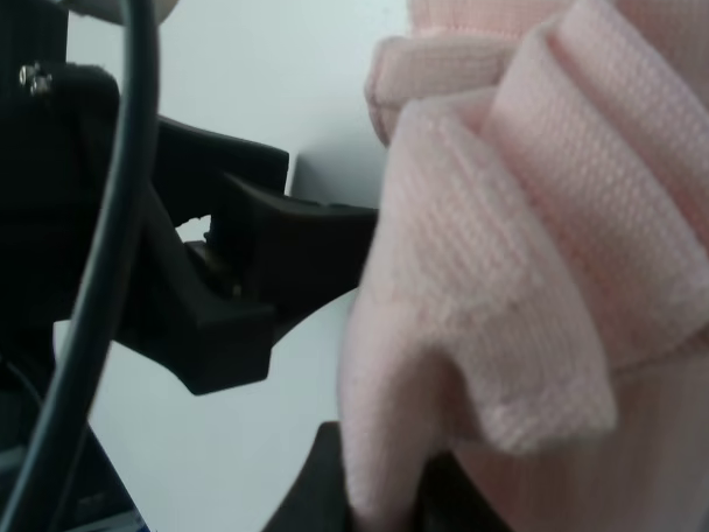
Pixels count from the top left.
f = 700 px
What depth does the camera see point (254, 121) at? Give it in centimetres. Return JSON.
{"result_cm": 29.0}
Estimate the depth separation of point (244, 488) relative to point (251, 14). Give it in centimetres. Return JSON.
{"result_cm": 5.6}
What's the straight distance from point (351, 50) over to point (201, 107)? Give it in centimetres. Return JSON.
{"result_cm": 10.9}
